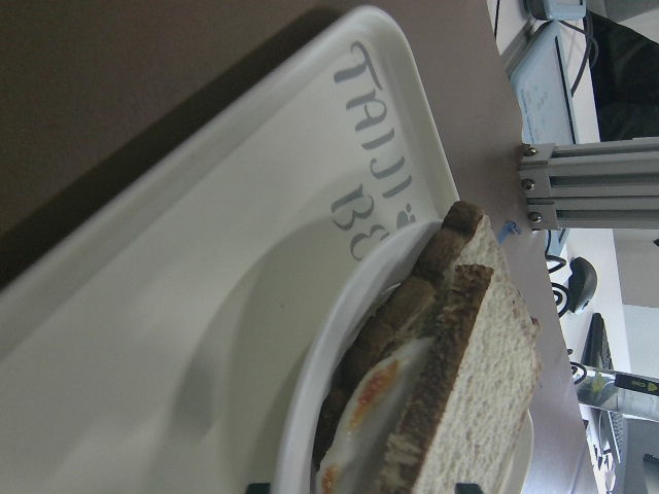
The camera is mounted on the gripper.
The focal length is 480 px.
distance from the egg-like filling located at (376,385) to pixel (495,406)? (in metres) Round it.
0.06

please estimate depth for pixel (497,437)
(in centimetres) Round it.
23

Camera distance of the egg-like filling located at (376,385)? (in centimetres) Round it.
19

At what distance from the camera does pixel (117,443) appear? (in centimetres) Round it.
14

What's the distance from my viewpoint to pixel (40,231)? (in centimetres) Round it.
12

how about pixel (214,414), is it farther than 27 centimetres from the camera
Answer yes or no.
no

